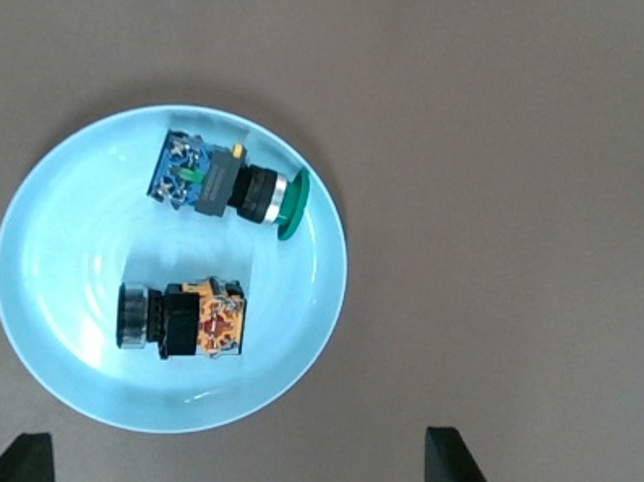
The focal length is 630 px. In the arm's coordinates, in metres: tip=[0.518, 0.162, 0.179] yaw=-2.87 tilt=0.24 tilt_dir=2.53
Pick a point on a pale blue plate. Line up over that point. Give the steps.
Pale blue plate: pixel (85, 231)
Spot straight below the gripper: (209, 226)
Offset right in the picture ≈ -0.067 m
Offset up in the picture ≈ 0.002 m
Picture right, in the arm's axes = (cos(yaw), sin(yaw)) = (cos(-2.87), sin(-2.87)) = (-0.963, -0.268)
Picture up, in the arm's axes = (-sin(yaw), cos(yaw)) = (0.268, -0.963)
Move = offset right × picture right + offset up × picture up = -0.067 × (-0.963, -0.268) + 0.002 × (0.268, -0.963) = (0.065, 0.016) m
Target = tip + move = (0.518, 0.162) + (0.065, 0.016) = (0.583, 0.178) m
Distance to move = √(0.065² + 0.016²) = 0.067 m
Lined up before the move (within 0.02 m)? 0.067 ≥ 0.02, so no
